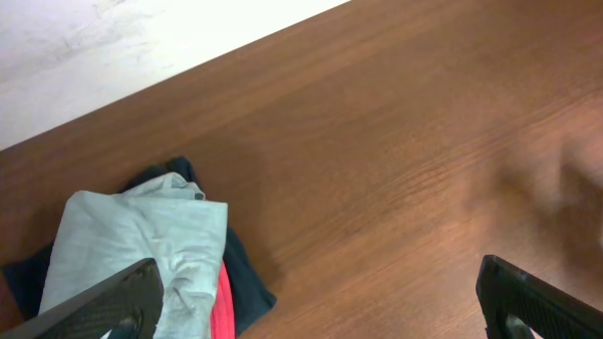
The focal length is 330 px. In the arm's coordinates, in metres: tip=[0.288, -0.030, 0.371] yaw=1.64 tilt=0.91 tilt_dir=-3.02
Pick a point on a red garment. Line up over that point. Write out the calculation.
Red garment: at (226, 304)
Where the gripper would land: (338, 306)
Error right in the picture ≈ -0.133 m
Error up in the picture ≈ -0.001 m
Picture right, in the arm's axes = (cos(yaw), sin(yaw)) = (cos(1.64), sin(1.64)) = (-0.069, 0.998)
Picture up, in the arm's axes = (-sin(yaw), cos(yaw)) = (-0.998, -0.069)
Move = error right · picture right + error up · picture up = -0.133 · (-0.069, 0.998) + (-0.001) · (-0.998, -0.069) = (0.010, -0.133) m
Goal = tip + move = (0.288, -0.030) + (0.010, -0.133) = (0.298, -0.163) m
Length of the move = √(0.010² + (-0.133)²) = 0.133 m
Lined up to begin with (within 0.02 m)? 0.133 ≥ 0.02, so no
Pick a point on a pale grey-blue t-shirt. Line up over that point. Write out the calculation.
Pale grey-blue t-shirt: at (140, 241)
Where the gripper would land: (338, 306)
Error right in the picture ≈ -0.219 m
Error up in the picture ≈ 0.061 m
Picture right, in the arm's axes = (cos(yaw), sin(yaw)) = (cos(1.64), sin(1.64)) = (-0.069, 0.998)
Picture up, in the arm's axes = (-sin(yaw), cos(yaw)) = (-0.998, -0.069)
Move = error right · picture right + error up · picture up = -0.219 · (-0.069, 0.998) + 0.061 · (-0.998, -0.069) = (-0.046, -0.223) m
Goal = tip + move = (0.288, -0.030) + (-0.046, -0.223) = (0.242, -0.253) m
Length of the move = √((-0.046)² + (-0.223)²) = 0.228 m
Lined up to begin with (within 0.02 m)? 0.228 ≥ 0.02, so no
